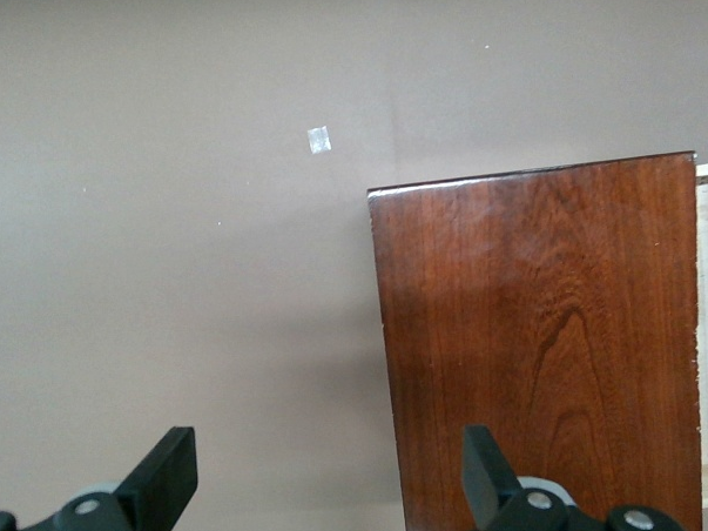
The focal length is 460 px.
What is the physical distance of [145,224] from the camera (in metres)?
0.588

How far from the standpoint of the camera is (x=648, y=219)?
0.355 metres

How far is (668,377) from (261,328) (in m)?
0.445

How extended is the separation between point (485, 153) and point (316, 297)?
10.87 inches

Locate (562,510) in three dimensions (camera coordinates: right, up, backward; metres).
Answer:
(0.047, -0.055, -0.101)

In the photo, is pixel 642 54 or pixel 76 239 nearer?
pixel 642 54

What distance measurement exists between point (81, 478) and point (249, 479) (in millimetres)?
244

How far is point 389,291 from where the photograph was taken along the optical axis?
0.371 metres

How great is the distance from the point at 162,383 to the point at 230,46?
0.445m

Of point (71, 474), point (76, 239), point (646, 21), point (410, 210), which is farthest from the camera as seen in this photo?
point (71, 474)

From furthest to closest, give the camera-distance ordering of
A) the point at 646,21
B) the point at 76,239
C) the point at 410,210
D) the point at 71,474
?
1. the point at 71,474
2. the point at 76,239
3. the point at 646,21
4. the point at 410,210

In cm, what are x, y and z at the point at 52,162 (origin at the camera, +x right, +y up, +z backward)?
(-38.9, 13.2, -58.4)

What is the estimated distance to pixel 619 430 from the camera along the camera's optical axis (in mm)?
379

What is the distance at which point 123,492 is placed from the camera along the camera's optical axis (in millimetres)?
115

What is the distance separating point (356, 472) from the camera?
61.7 centimetres

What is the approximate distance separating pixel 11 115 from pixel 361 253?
47.9cm

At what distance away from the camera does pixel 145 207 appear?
58.5 centimetres

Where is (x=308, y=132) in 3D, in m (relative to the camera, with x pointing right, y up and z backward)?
(-0.056, 0.164, -0.561)

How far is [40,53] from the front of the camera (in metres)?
0.566

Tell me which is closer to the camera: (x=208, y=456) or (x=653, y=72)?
(x=653, y=72)

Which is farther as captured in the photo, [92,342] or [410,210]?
[92,342]

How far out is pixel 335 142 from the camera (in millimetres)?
561

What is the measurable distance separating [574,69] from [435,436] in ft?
1.471
